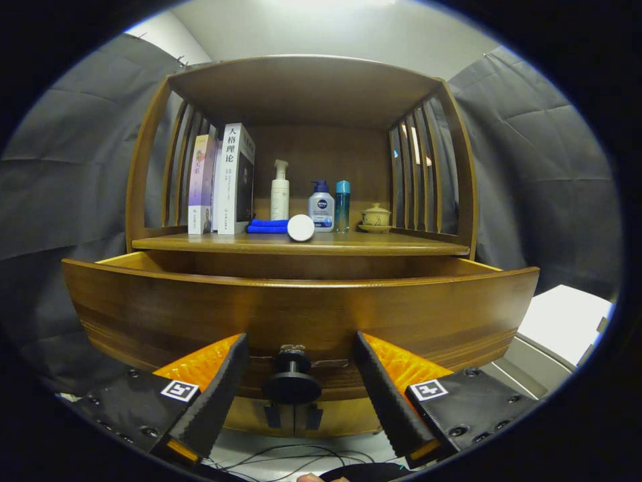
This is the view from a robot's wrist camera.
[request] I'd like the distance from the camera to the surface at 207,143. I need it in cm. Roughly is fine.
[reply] 36
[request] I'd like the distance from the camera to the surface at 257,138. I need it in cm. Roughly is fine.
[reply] 57
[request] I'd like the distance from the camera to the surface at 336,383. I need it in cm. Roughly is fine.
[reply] 15
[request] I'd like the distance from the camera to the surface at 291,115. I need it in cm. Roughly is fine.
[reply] 51
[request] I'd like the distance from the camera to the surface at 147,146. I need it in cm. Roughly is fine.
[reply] 24
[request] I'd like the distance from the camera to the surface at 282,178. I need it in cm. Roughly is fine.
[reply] 51
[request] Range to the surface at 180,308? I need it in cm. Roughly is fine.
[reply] 13
